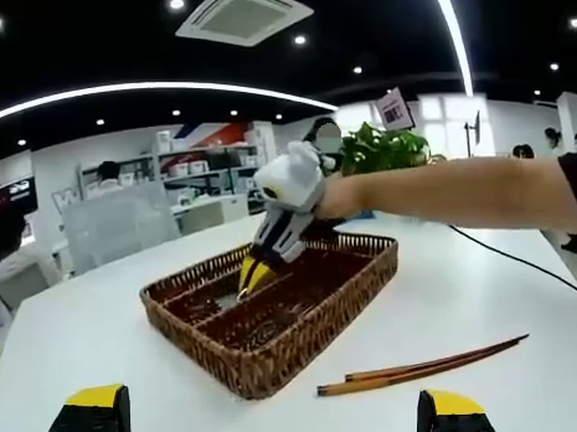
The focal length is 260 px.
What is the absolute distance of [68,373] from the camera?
0.19 metres

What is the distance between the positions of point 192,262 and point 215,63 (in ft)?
11.19

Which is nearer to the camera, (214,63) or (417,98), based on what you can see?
(214,63)

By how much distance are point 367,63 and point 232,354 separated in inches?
177.30

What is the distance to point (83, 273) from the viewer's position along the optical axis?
65.4 cm

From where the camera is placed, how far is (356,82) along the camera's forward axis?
415.7 centimetres

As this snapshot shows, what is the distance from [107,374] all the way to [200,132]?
5.39 m

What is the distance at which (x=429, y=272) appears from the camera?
1.246 ft

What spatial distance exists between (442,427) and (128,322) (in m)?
0.41

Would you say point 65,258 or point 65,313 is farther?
point 65,258

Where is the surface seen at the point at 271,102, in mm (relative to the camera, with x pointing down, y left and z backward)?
(-2513, 348, -5369)

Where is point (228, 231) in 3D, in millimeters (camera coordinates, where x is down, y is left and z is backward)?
(54, 217, -940)

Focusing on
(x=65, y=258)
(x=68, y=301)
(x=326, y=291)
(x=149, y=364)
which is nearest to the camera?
(x=149, y=364)

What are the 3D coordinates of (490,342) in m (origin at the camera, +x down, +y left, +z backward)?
(0.116, -0.213, -0.186)

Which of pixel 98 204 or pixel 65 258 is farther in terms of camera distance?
pixel 65 258

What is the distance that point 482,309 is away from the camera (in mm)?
246

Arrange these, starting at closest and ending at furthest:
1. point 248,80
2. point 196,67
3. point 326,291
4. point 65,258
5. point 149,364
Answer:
point 149,364 < point 326,291 < point 65,258 < point 196,67 < point 248,80

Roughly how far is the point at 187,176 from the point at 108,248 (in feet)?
11.26

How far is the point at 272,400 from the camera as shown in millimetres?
172

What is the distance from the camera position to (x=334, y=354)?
8.80 inches

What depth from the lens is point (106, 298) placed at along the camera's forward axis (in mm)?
428

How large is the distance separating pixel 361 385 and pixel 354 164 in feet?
2.27

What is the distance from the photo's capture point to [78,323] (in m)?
0.32
